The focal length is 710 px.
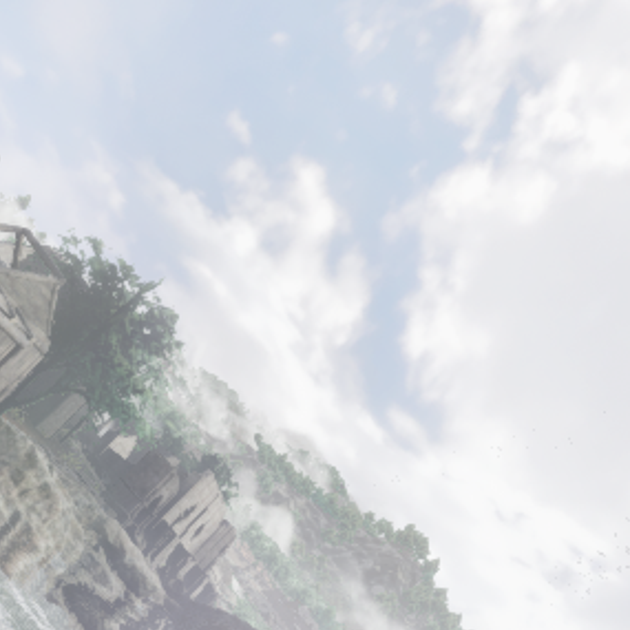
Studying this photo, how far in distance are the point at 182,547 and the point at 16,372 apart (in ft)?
145

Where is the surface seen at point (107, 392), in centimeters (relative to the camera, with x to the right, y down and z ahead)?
(-1413, 495, 4702)

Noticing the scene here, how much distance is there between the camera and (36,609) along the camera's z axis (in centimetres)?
3119

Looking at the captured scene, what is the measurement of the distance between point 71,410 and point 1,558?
26058mm

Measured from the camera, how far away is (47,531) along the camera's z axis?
34945 millimetres

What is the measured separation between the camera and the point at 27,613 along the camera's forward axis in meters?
29.4

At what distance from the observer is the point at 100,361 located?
1846 inches

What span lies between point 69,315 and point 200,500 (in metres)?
37.6

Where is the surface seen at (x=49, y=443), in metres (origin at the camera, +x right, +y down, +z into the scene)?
(-20.84, 9.67, 54.58)

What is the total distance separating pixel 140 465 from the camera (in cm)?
6188

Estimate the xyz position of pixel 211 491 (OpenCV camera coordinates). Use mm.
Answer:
(-11851, 18885, 78793)

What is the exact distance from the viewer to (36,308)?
38.3m

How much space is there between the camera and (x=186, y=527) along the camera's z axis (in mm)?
79800

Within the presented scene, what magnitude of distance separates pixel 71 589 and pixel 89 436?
1452 inches

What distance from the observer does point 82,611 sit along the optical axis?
130 ft

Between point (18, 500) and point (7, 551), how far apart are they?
7.07 ft

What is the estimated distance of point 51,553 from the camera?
35314 millimetres
